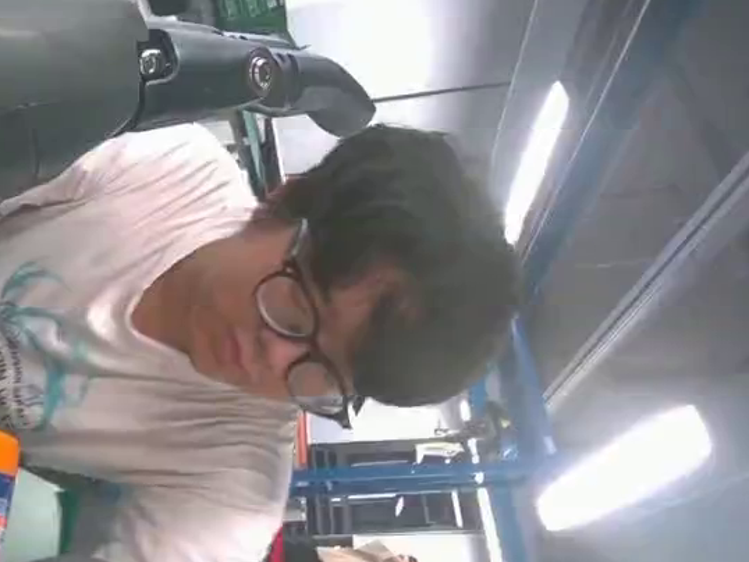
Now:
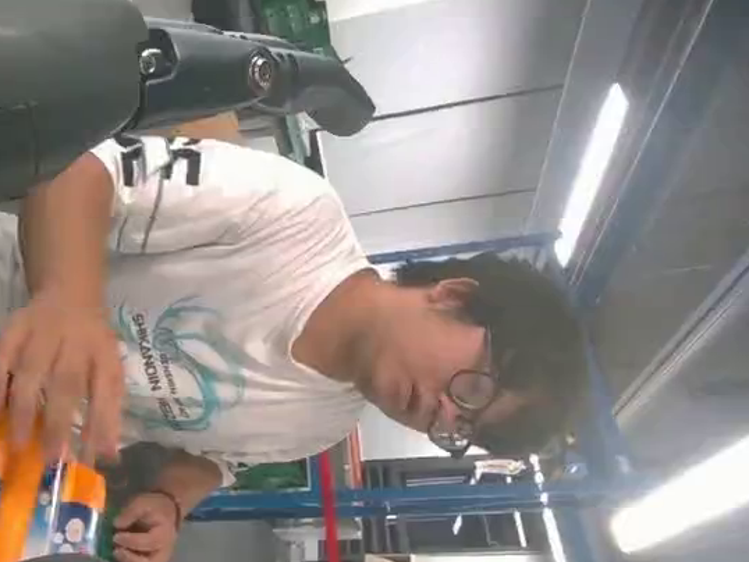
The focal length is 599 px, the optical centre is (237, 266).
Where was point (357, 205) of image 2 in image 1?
hidden
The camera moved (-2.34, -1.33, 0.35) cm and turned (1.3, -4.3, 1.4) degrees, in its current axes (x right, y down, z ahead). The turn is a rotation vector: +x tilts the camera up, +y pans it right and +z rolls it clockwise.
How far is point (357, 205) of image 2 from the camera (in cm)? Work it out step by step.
Match in image 1: hidden, so can't triangulate
Depth ≈ 412.6 cm
